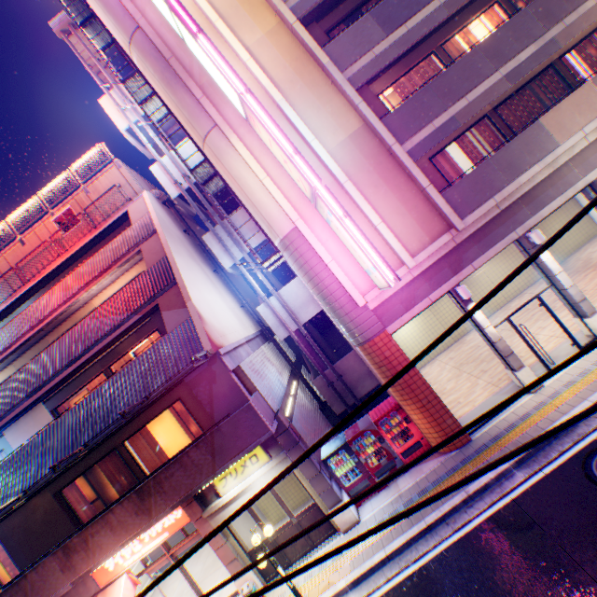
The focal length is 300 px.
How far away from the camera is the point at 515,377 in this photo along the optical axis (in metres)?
9.93

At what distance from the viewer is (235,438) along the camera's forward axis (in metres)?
9.19

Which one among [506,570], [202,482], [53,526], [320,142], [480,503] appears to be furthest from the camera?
[53,526]

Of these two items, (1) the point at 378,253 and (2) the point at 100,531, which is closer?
(1) the point at 378,253

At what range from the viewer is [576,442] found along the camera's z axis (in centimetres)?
753

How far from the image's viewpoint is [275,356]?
1599 cm

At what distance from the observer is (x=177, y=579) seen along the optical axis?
14578 millimetres

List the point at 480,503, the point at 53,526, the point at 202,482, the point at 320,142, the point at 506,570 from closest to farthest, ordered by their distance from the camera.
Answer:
the point at 506,570 → the point at 480,503 → the point at 202,482 → the point at 320,142 → the point at 53,526

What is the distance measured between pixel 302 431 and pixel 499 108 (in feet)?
47.2

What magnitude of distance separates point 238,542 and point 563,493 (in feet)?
31.5

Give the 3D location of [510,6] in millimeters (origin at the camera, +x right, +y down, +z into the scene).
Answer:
(7965, -10976, 11203)

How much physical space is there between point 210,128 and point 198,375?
837cm

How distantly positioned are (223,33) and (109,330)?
11438 mm

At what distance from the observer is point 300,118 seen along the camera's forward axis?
33.4ft

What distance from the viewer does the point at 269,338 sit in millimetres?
16703

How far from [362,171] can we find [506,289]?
1246 cm

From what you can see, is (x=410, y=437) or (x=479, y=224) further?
(x=410, y=437)

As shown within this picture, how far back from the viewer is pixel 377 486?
7.18 feet

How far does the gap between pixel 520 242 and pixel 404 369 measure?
10.8m

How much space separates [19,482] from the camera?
32.4 ft

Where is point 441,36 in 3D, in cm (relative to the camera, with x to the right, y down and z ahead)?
(536, -979, 1116)

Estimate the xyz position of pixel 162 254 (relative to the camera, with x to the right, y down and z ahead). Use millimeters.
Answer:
(-5815, -1898, 12789)

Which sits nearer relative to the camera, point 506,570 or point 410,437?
point 506,570
